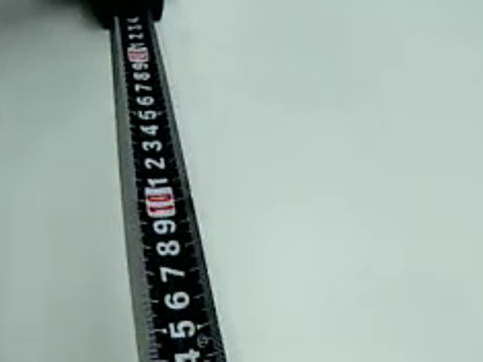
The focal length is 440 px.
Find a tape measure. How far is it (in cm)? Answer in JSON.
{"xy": [181, 356], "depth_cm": 13.4}
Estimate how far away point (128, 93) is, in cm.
20.2
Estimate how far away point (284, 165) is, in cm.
18.2
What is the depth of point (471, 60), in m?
0.223
